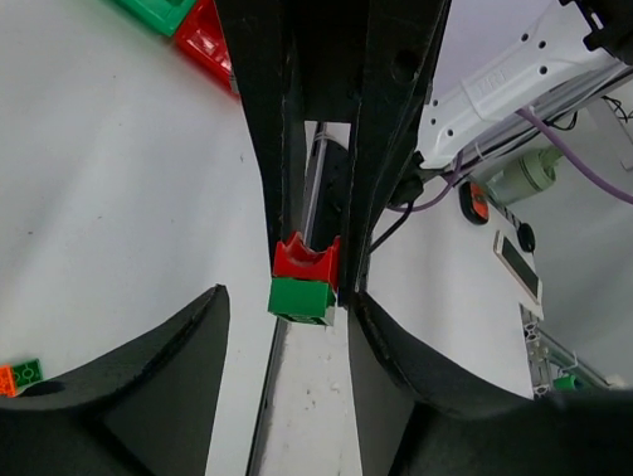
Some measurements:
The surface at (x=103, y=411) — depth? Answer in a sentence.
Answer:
The distance between the lens and the surface at (x=103, y=411) is 6.1 cm.
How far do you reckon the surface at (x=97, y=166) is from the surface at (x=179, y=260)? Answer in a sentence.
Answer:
The surface at (x=179, y=260) lies at a distance from the surface at (x=97, y=166) of about 10.9 cm.
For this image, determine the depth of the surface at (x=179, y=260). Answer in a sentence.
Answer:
Relative to the camera, the surface at (x=179, y=260) sits at a depth of 44.9 cm.
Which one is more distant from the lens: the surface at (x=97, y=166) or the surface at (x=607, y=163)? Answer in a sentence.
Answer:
From the camera's viewpoint, the farther of the surface at (x=97, y=166) and the surface at (x=607, y=163) is the surface at (x=607, y=163).
